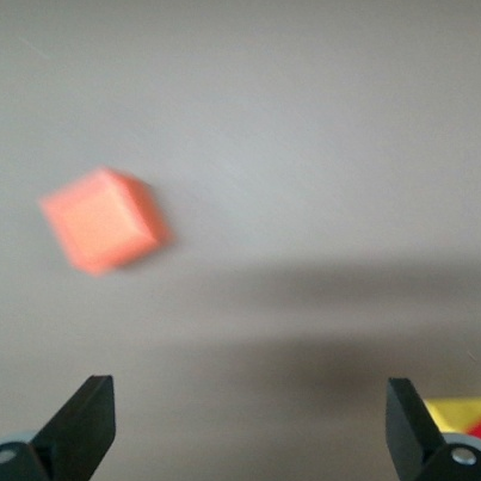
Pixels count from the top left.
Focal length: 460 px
From the fingertips, how far forward (along the gripper axis) is the orange cube at pixel column 105, row 219 (cm)?
Answer: The approach depth from the fingertips to the orange cube at pixel column 105, row 219 is about 13.3 cm.
how to center the jaws on the orange cube at pixel column 105, row 219? left or right, up or down, how much
(Unit: cm)
Answer: Centering the claw on the orange cube at pixel column 105, row 219 means moving it 10.1 cm to the left and 4.7 cm up.
